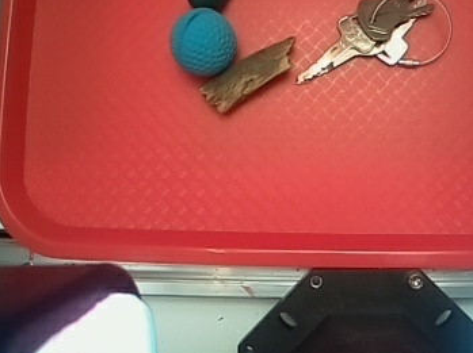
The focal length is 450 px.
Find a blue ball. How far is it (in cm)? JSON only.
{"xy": [202, 35], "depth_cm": 26.1}
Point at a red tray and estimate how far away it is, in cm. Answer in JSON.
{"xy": [469, 157], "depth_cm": 28.9}
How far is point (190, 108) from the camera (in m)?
0.296
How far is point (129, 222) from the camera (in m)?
0.291
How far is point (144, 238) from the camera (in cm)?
28.4
